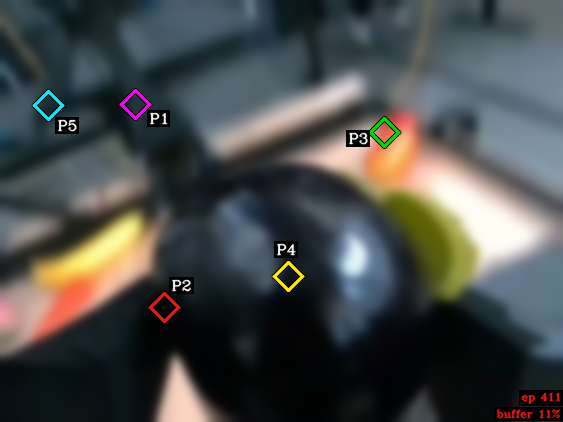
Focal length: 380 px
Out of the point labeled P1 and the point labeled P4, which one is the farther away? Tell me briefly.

Looks like the point labeled P1.

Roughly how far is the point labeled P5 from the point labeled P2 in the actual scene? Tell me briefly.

Around 106.3 cm.

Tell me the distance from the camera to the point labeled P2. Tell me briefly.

Roughly 7.9 cm.

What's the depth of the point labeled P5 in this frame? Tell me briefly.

Close to 92.5 cm.

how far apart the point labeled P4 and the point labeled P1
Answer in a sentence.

That's roughly 52.7 cm.

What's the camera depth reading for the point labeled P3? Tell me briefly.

Approximately 54.0 cm.

